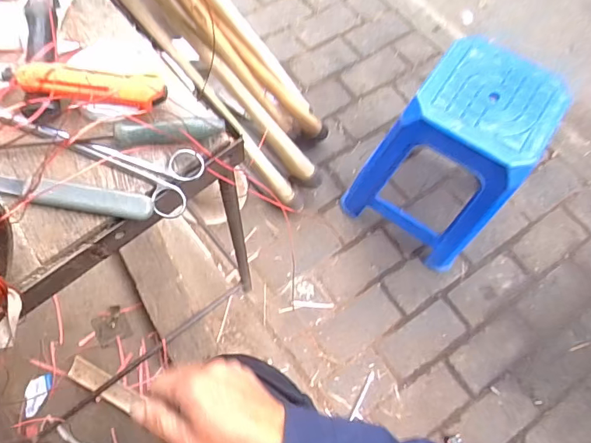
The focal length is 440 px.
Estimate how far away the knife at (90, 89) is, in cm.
41.2
